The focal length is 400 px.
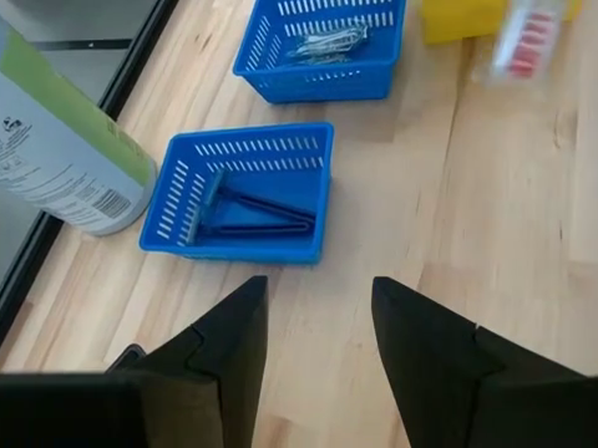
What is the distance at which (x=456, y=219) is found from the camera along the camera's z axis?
12.48 inches

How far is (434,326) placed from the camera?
7.5 cm

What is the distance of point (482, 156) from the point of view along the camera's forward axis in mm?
333

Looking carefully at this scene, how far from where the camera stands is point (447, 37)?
0.378 m

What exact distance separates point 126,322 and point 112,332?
0.016m

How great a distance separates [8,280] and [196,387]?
0.461 m

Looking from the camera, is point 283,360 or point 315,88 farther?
point 315,88

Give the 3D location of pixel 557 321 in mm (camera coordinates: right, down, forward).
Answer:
(171, 65, 269)

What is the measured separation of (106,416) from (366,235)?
1.008 ft

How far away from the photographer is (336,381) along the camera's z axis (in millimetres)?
292

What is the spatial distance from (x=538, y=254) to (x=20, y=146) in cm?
38.7

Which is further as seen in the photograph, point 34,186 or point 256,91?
point 256,91

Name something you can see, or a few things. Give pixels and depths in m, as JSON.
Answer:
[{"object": "blue bin", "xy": [246, 198], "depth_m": 0.376}]

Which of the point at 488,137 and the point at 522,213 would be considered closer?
the point at 522,213

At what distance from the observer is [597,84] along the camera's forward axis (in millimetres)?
331

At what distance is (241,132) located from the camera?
343 mm

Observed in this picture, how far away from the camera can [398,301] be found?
0.289 ft

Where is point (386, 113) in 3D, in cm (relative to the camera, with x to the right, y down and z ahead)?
(8.1, -10.2, 37.8)
